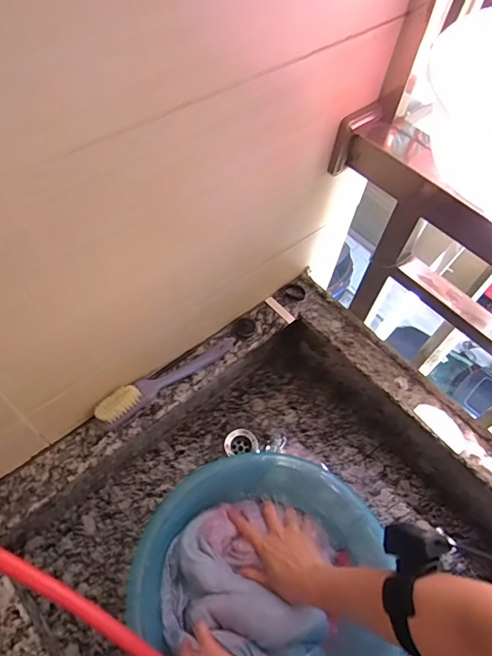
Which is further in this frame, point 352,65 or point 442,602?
point 352,65

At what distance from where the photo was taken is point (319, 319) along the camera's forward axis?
0.755 m

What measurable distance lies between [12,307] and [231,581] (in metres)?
0.468

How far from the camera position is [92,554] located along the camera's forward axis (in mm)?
691

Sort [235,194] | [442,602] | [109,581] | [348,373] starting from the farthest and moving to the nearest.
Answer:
[348,373] > [109,581] > [235,194] > [442,602]

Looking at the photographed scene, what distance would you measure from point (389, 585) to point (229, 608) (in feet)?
0.838

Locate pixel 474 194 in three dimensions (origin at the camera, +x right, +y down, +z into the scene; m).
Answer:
(0.245, -0.143, 0.478)

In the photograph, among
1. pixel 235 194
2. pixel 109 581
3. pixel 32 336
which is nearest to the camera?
pixel 32 336

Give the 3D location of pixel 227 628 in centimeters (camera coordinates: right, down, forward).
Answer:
(-2.4, 39.1, 57.9)

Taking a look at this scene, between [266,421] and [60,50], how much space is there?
2.116 ft

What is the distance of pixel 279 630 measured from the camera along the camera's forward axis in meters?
0.597

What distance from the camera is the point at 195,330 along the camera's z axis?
0.684 metres

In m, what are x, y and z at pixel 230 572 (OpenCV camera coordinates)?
(-0.022, 0.347, 0.631)

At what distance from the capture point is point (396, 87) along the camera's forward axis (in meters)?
0.529

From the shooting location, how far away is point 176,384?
2.208ft

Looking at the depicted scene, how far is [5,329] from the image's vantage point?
0.427 meters

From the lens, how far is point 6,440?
0.538 m

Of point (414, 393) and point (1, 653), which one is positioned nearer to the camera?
point (1, 653)

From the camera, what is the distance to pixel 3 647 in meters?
0.488

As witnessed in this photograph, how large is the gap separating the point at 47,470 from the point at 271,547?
32.6cm

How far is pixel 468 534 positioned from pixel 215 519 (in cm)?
43.4

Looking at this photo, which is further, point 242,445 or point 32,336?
point 242,445

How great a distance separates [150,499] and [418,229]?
584mm
